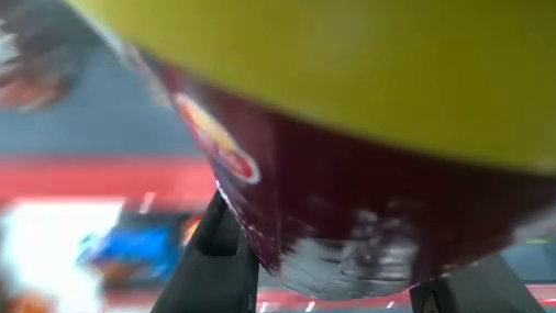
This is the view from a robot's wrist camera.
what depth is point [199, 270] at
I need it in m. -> 0.078 meters.
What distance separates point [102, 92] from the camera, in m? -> 0.310 meters.
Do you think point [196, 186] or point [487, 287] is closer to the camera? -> Point [487, 287].
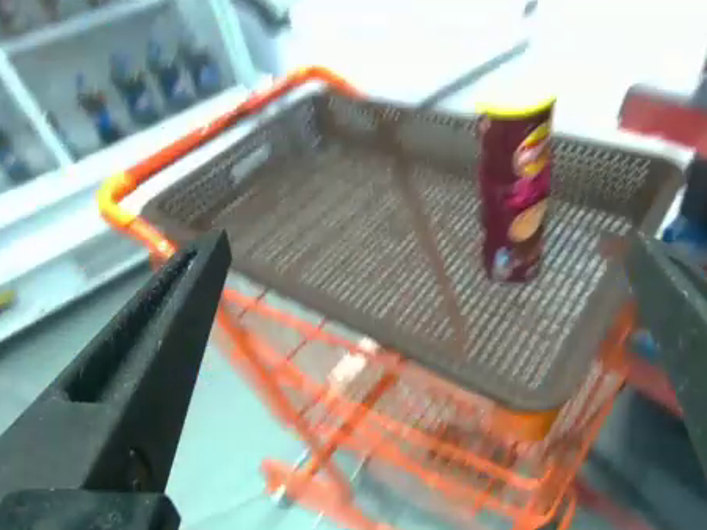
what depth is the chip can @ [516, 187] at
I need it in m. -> 0.434 meters.
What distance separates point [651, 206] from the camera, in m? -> 0.518 meters.
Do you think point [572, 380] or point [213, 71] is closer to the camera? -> Point [572, 380].
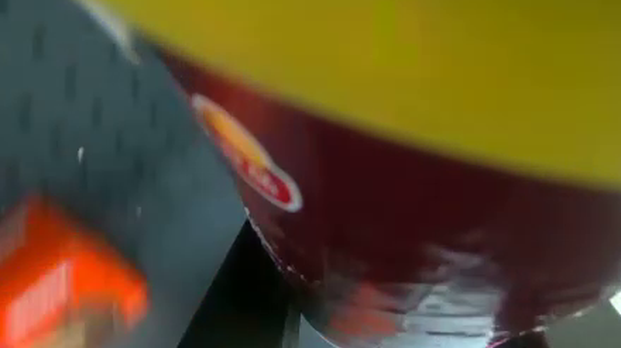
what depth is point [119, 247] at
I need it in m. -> 0.325 meters.
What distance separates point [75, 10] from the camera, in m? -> 0.221 meters.
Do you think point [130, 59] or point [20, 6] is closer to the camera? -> Point [20, 6].
